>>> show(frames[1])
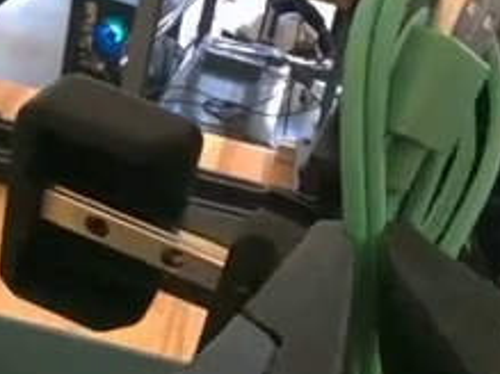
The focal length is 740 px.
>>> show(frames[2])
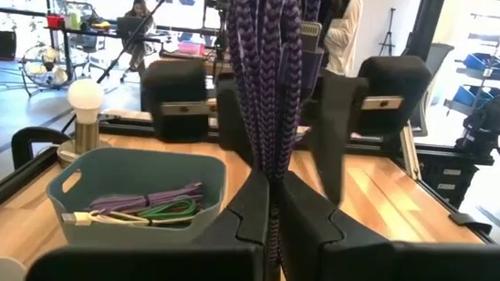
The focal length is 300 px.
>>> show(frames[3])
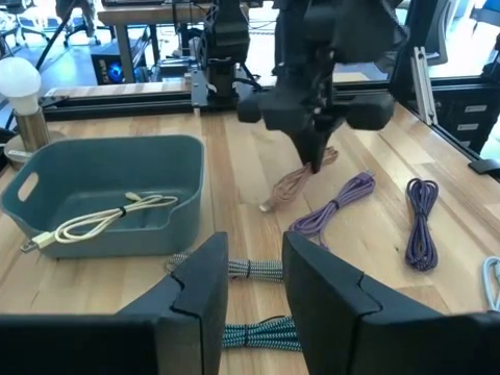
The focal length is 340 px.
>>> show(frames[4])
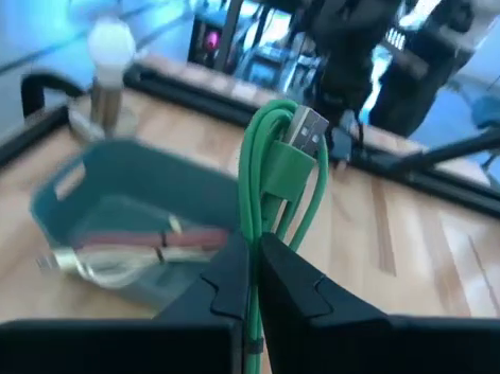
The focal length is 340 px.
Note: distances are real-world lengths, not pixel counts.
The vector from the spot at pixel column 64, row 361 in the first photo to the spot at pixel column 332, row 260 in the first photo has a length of 11 inches.
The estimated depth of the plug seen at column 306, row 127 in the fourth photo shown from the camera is 5 inches.
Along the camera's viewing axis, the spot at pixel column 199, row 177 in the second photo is 18 inches out.
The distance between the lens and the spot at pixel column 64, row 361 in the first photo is 13 inches.
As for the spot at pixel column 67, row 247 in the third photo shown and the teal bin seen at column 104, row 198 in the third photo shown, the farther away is the teal bin seen at column 104, row 198 in the third photo shown.
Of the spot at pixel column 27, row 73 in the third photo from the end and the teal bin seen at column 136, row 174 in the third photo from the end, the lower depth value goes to the teal bin seen at column 136, row 174 in the third photo from the end.
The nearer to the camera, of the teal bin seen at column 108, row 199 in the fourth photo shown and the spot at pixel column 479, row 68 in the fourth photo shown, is the teal bin seen at column 108, row 199 in the fourth photo shown.
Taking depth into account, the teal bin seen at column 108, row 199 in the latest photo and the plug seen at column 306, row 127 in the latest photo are 13 inches apart.
